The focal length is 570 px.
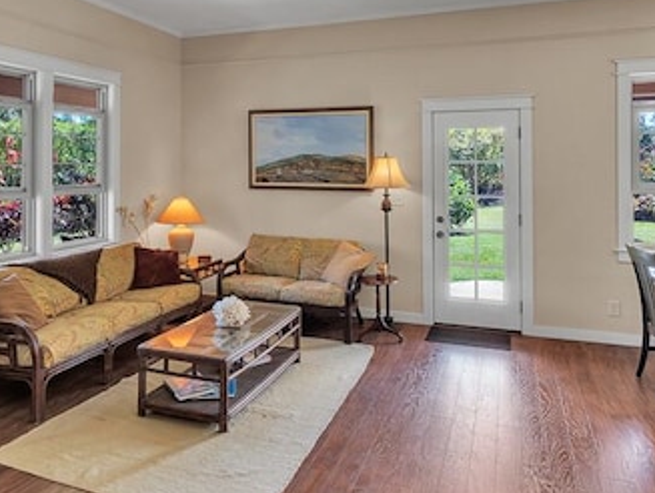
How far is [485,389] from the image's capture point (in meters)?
3.96

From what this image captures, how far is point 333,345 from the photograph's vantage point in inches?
189

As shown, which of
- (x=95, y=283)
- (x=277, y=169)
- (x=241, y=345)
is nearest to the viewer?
(x=241, y=345)

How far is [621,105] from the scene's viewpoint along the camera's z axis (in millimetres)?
4647

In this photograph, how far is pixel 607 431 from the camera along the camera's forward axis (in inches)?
132

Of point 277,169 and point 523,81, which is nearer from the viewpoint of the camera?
point 523,81

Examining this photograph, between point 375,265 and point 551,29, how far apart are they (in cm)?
260

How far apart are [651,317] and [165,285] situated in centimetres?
372

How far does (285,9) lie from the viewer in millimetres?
4992

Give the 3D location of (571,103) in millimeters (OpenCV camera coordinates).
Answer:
(2073, -1241, 4769)

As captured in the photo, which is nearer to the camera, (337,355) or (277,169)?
(337,355)

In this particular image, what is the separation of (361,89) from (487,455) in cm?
348

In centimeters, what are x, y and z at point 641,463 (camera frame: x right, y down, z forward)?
(156, 106, 301)

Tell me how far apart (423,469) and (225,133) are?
4.03 metres

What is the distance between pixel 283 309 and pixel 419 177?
6.20 ft

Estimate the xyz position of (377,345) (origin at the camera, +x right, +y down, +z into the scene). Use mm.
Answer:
(404, 788, 4842)

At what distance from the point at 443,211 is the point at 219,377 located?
9.18ft

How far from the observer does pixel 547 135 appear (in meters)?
4.86

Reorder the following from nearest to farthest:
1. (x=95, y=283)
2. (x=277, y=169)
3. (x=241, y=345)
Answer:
(x=241, y=345) < (x=95, y=283) < (x=277, y=169)

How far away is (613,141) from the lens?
4716 millimetres

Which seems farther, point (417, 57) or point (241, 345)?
point (417, 57)

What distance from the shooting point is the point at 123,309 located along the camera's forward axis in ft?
13.9

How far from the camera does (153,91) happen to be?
5541 millimetres
